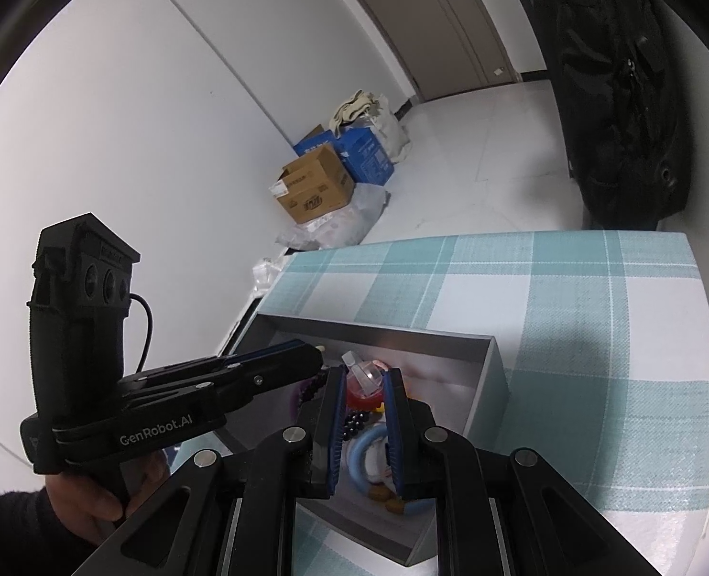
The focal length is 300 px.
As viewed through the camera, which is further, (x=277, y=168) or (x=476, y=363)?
(x=277, y=168)

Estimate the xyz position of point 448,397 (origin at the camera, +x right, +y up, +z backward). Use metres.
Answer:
(0.056, -0.066, -0.162)

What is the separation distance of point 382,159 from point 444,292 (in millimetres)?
1265

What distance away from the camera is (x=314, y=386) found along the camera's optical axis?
0.194 m

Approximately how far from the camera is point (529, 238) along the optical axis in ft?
0.674

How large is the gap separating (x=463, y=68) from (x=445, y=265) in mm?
2304

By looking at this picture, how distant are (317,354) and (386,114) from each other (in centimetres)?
151.2

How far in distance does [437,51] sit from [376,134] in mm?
1221

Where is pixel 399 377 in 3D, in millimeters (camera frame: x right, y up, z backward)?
(17, -34, -109)

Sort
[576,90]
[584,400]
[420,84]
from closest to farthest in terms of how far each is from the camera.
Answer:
[584,400]
[576,90]
[420,84]

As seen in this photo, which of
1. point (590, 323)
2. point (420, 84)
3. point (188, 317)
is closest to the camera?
point (590, 323)

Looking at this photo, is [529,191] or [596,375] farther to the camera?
[529,191]

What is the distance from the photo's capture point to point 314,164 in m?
1.013

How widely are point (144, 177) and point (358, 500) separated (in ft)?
3.642

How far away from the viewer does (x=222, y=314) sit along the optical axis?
106.3 cm

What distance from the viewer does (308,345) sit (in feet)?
0.514

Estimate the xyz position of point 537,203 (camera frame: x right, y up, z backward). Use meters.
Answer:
(0.576, 0.274, -0.779)

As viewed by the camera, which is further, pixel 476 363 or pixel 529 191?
pixel 529 191

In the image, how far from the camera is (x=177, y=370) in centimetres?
15.2

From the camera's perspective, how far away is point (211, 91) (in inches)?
35.99

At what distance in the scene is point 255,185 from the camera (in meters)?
1.134

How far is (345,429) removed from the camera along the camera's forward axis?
164mm

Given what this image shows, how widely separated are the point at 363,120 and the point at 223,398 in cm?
141.9
